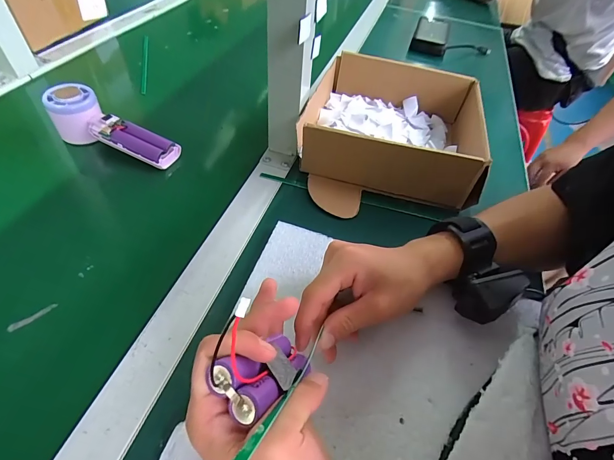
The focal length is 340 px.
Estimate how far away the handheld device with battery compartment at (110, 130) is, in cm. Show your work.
Edge pixels: (44, 92), (165, 169)
Real size ≈ 18.1 cm
Size in pixels = √((165 - 44)² + (169 - 92)²) = 143 px
Distance = focal length × real size / size in pixels = 340 × 18.1 / 143 = 43.0 cm
